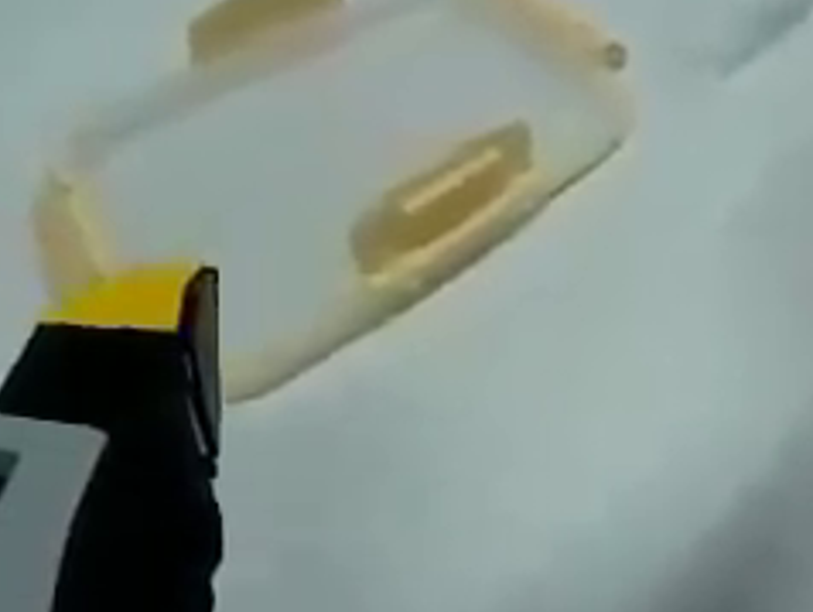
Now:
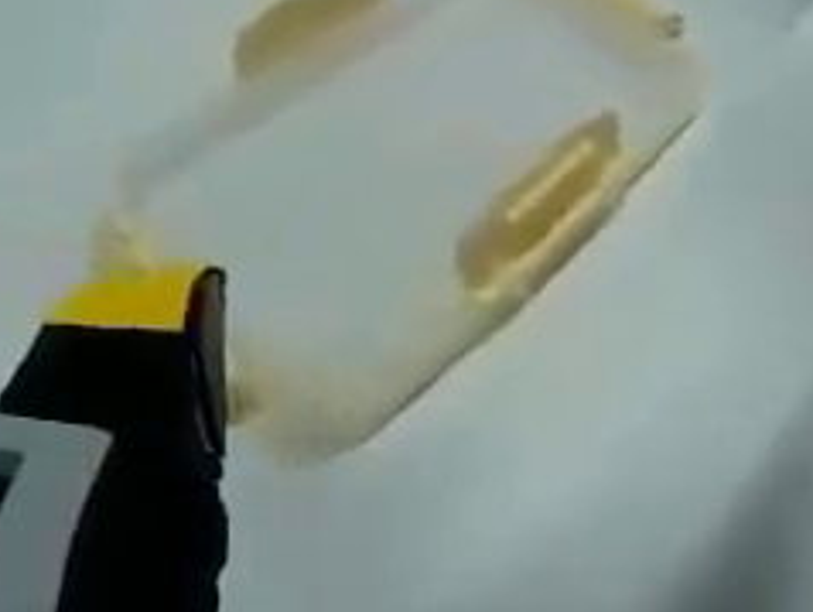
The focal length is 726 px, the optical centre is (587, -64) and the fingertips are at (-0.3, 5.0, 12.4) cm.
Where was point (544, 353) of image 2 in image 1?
[443, 348]
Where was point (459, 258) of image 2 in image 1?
[354, 243]
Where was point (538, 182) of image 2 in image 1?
[438, 180]
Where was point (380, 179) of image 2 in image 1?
[307, 168]
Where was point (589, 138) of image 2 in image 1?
[496, 146]
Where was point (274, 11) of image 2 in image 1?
[227, 4]
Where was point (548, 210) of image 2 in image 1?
[447, 208]
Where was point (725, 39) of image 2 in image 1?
[666, 73]
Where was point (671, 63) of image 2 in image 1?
[606, 90]
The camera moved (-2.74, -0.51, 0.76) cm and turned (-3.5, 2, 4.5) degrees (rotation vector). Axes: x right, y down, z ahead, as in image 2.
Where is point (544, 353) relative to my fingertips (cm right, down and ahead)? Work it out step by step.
In image 1: (443, 348)
Lens distortion: too large to triangulate
Estimated depth ≈ 15.9 cm
Right of the camera ≈ -1.0 cm
Down from the camera ≈ 10.4 cm
From the fingertips = (right, down, depth) − fingertips = (-1.0, 10.4, 15.9) − (-0.3, 5.0, 12.4) = (-0.7, 5.4, 3.5) cm
Between the fingers? no
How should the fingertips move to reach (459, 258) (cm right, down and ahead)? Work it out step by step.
In image 1: (354, 243)
Lens distortion: too large to triangulate
Estimated depth ≈ 15.2 cm
Right of the camera ≈ -2.9 cm
Down from the camera ≈ 7.3 cm
From the fingertips = (right, down, depth) − fingertips = (-2.9, 7.3, 15.2) − (-0.3, 5.0, 12.4) = (-2.6, 2.3, 2.8) cm
Between the fingers? no
